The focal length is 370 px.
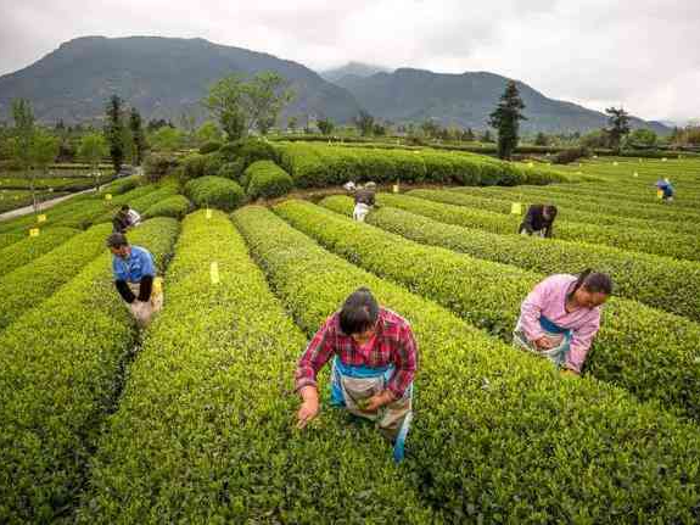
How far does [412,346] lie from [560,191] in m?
24.2

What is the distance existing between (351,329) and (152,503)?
2609 mm

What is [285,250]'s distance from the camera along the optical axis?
11.4m

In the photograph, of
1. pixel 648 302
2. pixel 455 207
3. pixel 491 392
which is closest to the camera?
pixel 491 392

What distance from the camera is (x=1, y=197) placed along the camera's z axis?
4703 centimetres

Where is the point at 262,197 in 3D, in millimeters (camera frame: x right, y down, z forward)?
(-5579, -4147, 24070)

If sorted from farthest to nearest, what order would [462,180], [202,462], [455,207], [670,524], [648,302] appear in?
[462,180] → [455,207] → [648,302] → [202,462] → [670,524]

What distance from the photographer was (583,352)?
195 inches

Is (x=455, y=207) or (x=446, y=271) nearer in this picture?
(x=446, y=271)

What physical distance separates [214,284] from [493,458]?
690 centimetres

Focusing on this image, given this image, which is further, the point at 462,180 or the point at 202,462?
the point at 462,180

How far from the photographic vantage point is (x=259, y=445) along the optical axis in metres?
3.92

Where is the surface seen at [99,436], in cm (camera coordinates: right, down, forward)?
(-315, 219, 481)

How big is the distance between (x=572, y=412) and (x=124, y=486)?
4784 mm

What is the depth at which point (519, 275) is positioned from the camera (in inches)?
325

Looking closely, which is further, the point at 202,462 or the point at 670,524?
the point at 202,462

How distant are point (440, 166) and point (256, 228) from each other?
58.1 ft

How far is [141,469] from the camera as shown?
3.89 m

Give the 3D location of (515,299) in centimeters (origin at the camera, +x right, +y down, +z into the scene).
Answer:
(330, 72, 725)

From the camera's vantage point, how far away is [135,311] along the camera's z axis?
7.43 metres

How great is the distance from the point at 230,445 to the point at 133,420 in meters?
1.43

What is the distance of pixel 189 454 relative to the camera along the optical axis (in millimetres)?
3938

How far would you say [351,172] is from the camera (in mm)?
26485
